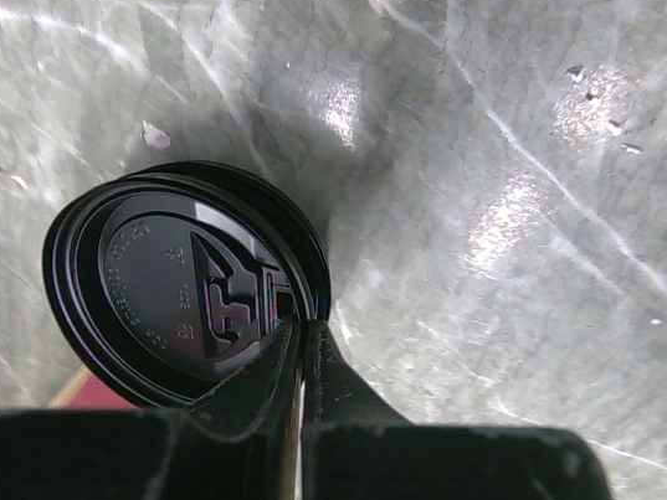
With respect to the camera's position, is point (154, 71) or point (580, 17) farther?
point (154, 71)

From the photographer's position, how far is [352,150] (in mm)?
161

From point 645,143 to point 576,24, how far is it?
0.134ft

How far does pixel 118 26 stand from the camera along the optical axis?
0.508 ft

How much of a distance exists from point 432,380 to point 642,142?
0.12 m

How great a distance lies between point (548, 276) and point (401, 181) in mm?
62

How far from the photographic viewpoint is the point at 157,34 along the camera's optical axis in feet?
0.51

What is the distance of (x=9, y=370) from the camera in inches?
10.41

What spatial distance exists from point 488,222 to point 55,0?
157 mm

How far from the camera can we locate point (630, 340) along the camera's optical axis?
0.585ft

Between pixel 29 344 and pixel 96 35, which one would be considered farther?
pixel 29 344

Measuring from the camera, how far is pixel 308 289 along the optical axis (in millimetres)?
150

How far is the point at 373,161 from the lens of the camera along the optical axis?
0.532 feet

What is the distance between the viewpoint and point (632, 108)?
13.9cm

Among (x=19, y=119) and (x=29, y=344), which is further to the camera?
(x=29, y=344)

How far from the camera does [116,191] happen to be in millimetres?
144

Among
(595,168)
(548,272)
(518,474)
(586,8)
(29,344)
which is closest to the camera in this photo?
(518,474)

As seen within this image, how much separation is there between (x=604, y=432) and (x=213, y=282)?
0.18 metres

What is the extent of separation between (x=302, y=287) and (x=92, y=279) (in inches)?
2.97

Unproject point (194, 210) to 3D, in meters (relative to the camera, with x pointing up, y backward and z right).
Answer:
(0.012, -0.144, -0.041)

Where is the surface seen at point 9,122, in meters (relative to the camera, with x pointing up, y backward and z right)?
(0.048, -0.181, -0.121)

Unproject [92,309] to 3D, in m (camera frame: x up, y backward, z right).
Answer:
(-0.021, -0.166, -0.083)

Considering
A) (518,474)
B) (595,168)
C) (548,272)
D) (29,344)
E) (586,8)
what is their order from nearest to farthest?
(518,474) → (586,8) → (595,168) → (548,272) → (29,344)
